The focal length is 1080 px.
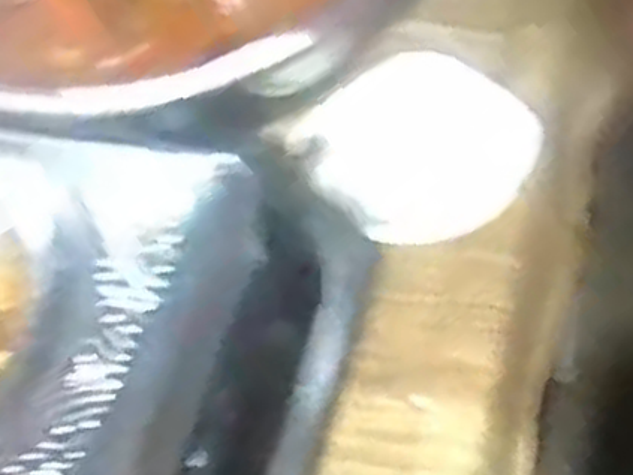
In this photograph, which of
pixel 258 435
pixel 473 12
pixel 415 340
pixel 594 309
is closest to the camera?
pixel 258 435

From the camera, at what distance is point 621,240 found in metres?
1.257

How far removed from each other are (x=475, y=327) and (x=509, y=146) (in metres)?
0.097

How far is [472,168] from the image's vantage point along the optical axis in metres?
0.544

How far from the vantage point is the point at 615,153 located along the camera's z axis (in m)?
1.211

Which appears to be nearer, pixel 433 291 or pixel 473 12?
pixel 433 291

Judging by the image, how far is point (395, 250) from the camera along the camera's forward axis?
536 mm

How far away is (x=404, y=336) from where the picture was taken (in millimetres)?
517

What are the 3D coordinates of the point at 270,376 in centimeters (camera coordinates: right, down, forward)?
(-1.9, 5.9, 47.3)

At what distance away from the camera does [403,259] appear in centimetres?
53.4

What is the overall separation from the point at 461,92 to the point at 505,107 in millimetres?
25

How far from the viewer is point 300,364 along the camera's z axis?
489 mm

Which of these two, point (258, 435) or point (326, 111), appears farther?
point (326, 111)

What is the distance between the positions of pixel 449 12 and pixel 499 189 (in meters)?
0.185

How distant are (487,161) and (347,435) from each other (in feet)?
0.506

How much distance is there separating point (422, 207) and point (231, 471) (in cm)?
17.1

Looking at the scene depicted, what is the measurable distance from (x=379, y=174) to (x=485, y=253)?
69 millimetres

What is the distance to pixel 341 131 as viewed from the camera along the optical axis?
556mm

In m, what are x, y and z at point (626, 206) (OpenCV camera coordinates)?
(0.362, -0.036, 1.232)

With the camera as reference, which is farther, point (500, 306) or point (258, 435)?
point (500, 306)

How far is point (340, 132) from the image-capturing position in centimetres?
55.6

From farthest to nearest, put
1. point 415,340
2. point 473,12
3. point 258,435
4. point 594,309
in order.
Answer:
point 594,309 → point 473,12 → point 415,340 → point 258,435

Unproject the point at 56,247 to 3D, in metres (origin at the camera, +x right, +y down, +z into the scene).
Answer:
(-0.111, 0.004, 0.480)
